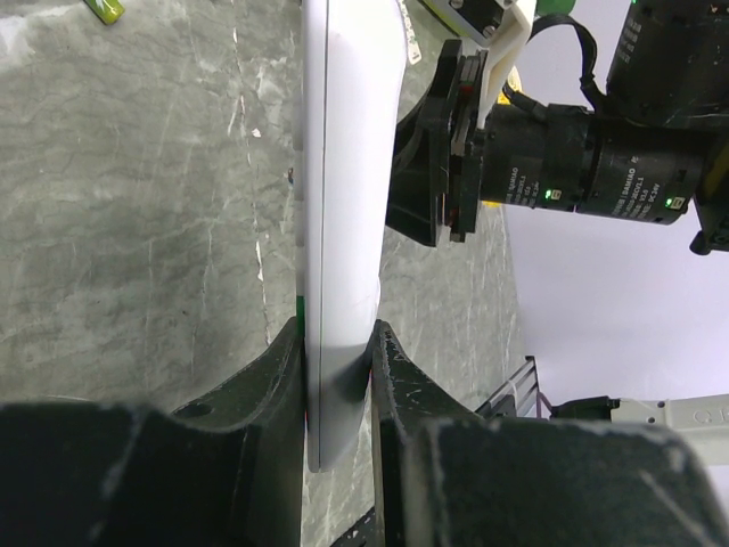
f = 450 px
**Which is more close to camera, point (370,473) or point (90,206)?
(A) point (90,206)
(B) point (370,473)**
A

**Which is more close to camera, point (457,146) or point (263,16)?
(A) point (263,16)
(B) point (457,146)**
B

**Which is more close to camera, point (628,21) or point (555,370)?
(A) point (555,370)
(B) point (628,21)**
B

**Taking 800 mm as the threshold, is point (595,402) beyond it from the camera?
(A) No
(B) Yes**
A

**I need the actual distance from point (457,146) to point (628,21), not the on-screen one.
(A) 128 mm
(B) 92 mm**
B

